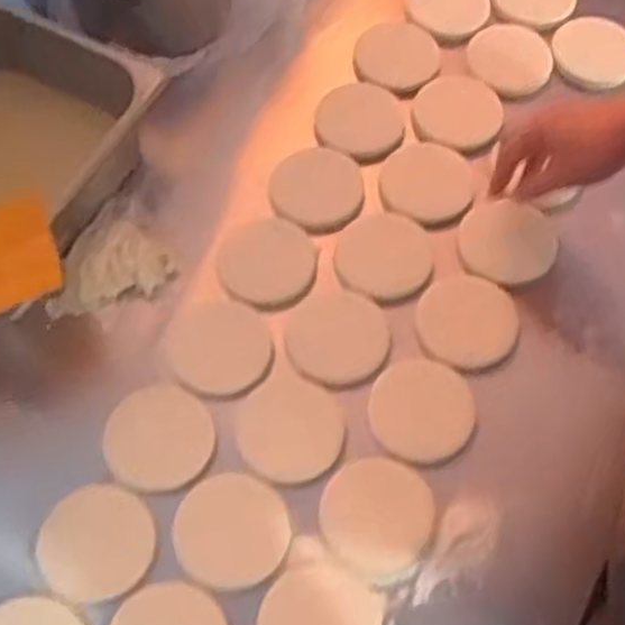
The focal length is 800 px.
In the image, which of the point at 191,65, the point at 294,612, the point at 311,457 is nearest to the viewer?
the point at 294,612

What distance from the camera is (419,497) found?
2.271 feet

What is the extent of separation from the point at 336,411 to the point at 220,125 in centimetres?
36.7

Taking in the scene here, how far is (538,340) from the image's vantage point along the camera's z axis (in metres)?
0.751

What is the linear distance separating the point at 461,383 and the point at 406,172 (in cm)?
24.1

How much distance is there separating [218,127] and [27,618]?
0.535 m

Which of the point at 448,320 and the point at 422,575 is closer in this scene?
the point at 422,575

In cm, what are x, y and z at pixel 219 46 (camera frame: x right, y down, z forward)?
(-10.3, -29.5, 89.6)

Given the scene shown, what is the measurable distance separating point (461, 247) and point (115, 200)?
0.356m

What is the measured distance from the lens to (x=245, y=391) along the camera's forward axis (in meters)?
0.735

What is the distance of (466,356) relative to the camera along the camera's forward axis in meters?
0.740

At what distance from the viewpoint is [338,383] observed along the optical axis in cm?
74.3

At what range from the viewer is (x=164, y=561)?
2.168 feet

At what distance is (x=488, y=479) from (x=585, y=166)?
28.4 cm

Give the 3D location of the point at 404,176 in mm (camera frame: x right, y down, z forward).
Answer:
(97, -142, 835)

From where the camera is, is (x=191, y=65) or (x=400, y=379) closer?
(x=400, y=379)

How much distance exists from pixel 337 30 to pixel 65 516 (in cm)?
60.4

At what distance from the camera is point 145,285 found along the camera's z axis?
2.561 ft

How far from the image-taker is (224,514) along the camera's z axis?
67.6cm

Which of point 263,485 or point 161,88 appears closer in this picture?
point 263,485

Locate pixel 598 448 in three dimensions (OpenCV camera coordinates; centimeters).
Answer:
(25.8, 12.2, 70.6)

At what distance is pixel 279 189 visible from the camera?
32.14 inches

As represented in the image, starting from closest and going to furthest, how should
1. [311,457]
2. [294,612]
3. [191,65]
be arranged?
[294,612] → [311,457] → [191,65]
